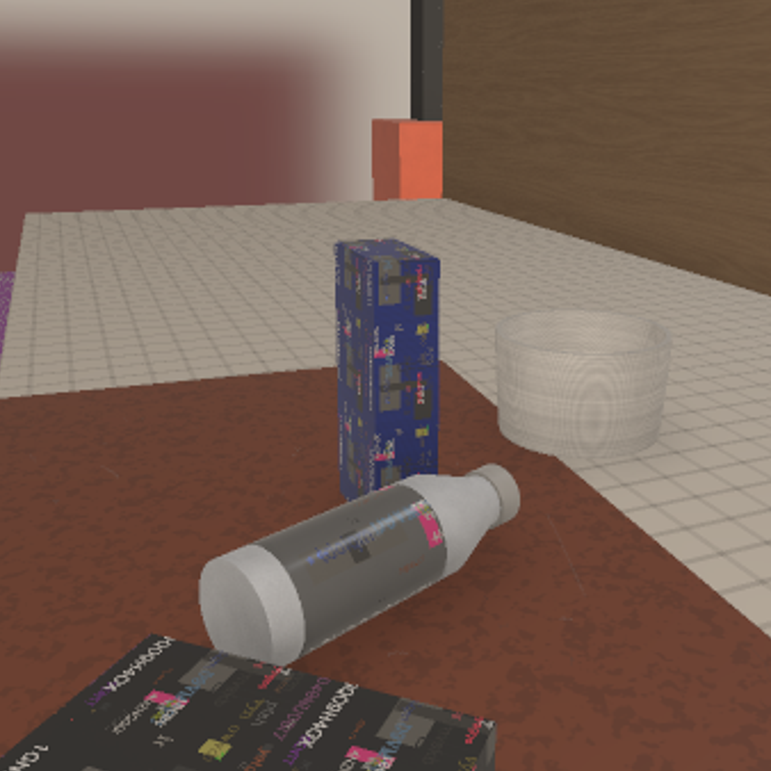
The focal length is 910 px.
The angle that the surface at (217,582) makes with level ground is 90 degrees.
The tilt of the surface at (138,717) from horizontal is 0 degrees.
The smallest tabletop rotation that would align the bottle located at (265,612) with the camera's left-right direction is 43 degrees.
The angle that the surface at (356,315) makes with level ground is 90 degrees.
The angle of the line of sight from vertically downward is 71 degrees.
